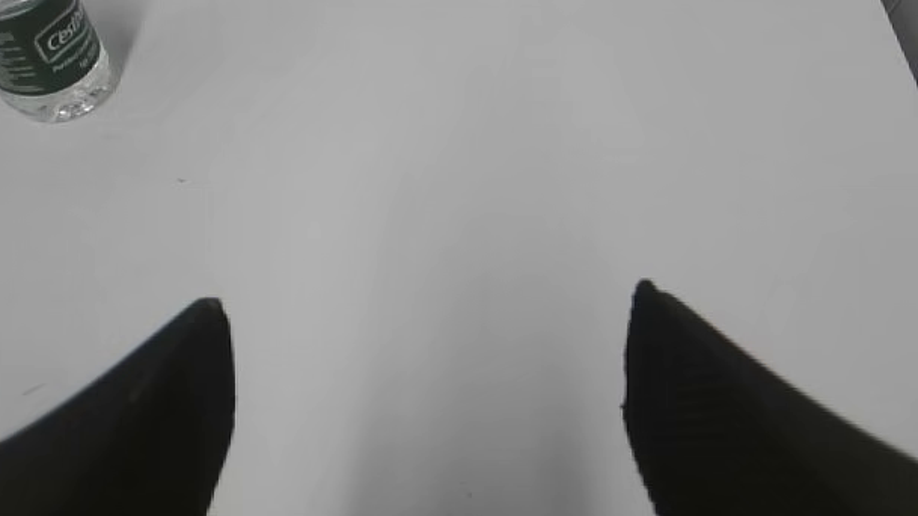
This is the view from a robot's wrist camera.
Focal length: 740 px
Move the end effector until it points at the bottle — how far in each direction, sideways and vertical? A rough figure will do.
19 cm left, then 0 cm up.
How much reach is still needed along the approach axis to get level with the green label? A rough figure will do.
26 cm.
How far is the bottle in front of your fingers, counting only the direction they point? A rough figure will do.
25 cm.
